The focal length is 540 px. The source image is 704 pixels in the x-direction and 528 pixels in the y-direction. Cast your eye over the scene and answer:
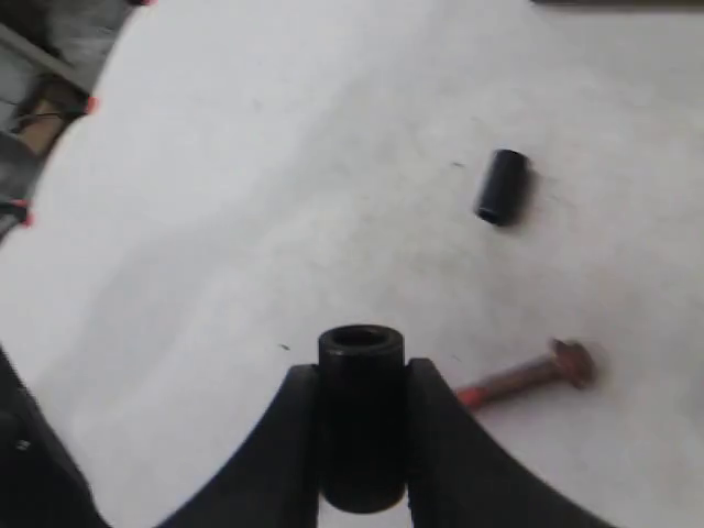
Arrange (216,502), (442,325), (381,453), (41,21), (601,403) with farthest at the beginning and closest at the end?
(41,21) → (442,325) → (601,403) → (381,453) → (216,502)

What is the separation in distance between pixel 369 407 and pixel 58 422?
450mm

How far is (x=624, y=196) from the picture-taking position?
0.841ft

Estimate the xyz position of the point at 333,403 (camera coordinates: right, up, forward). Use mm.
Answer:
(-5, -32, 106)

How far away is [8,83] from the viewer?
1795 millimetres

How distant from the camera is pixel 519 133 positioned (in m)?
0.308

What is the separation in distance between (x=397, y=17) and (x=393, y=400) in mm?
383

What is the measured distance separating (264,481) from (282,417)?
18mm

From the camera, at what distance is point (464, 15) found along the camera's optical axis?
0.382m

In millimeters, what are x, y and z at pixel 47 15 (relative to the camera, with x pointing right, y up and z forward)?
(-1015, 739, 1781)

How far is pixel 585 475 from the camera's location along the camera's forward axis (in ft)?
0.719

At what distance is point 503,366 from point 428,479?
190 millimetres

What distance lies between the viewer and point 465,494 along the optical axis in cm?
6.9

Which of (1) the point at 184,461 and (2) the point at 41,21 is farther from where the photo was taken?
(2) the point at 41,21

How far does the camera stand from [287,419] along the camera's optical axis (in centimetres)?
9.1

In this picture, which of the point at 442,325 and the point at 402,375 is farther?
the point at 442,325

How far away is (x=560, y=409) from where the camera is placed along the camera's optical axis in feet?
0.772
